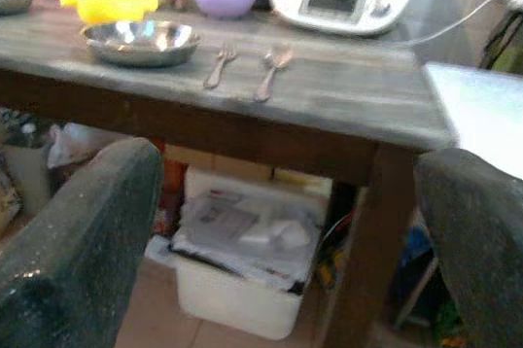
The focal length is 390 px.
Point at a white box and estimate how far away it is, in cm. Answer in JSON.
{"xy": [213, 295], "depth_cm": 92.1}
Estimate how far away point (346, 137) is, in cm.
43.0
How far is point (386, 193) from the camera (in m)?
0.459
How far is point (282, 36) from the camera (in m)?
0.732
